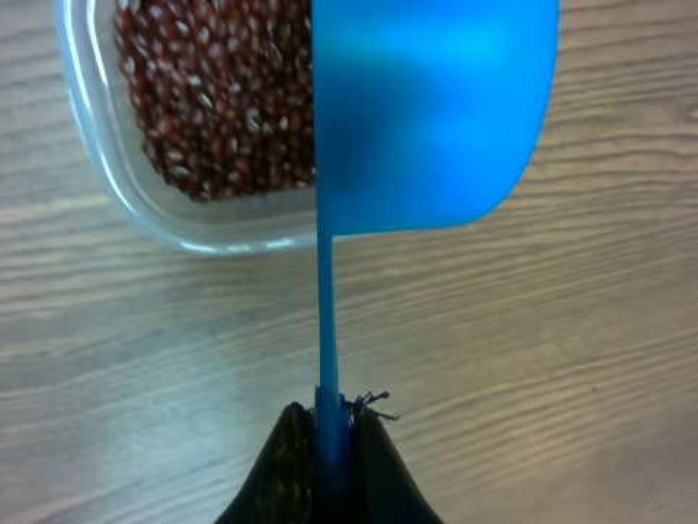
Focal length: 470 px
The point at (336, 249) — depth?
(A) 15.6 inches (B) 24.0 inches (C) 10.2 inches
(C)
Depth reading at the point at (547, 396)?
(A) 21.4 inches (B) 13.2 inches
(B)
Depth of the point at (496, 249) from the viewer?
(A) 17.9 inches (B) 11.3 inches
(B)
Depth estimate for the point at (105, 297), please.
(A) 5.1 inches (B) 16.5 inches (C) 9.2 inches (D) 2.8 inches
(C)
